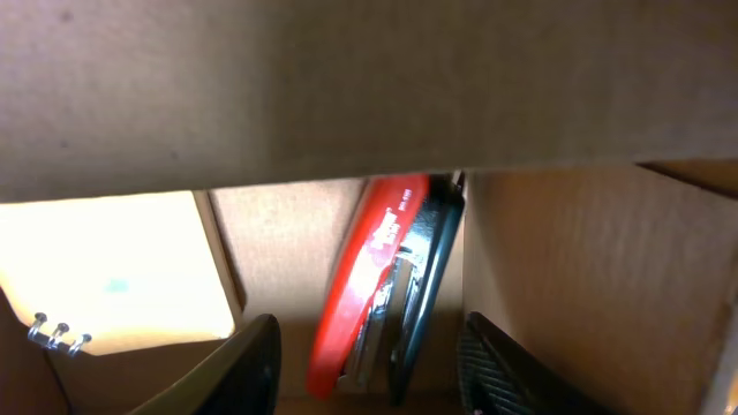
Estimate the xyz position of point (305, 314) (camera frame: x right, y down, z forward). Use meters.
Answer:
(-0.025, 0.045, 0.155)

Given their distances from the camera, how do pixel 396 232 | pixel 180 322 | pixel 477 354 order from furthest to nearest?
pixel 180 322
pixel 396 232
pixel 477 354

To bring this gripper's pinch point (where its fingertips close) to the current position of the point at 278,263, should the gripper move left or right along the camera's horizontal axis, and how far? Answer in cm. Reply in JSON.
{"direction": "left", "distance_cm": 3.4}

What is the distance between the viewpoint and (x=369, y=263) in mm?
125

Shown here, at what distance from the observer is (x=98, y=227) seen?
0.13m

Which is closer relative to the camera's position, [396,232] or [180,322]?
[396,232]

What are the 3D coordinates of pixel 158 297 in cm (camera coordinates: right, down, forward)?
(-7.9, 3.5, 14.2)

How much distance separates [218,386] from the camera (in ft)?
0.21

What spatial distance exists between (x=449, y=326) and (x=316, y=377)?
5.8 cm

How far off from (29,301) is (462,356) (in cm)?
16.1

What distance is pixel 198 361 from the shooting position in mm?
165

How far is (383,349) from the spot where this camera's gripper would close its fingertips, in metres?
0.06

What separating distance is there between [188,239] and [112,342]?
6.0cm

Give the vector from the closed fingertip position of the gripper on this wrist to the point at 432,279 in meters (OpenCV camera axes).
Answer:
(0.024, -0.009, 0.038)

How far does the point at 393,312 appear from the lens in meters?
0.14

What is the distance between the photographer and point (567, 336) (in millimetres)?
84

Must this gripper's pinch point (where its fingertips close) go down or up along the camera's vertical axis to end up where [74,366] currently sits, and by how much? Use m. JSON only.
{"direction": "down", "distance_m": 0.037}

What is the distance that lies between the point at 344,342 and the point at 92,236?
98mm

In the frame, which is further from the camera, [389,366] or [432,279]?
[389,366]

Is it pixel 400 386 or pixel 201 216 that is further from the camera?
pixel 400 386

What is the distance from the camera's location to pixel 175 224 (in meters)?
0.13

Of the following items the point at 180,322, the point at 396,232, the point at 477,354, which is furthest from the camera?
the point at 180,322

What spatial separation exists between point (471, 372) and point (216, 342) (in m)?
0.12

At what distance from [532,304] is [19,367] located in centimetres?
20.1

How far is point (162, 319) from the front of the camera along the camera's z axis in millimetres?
146

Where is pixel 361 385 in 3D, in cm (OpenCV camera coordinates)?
(-0.2, 7.6, 15.8)

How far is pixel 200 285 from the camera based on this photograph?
140 mm
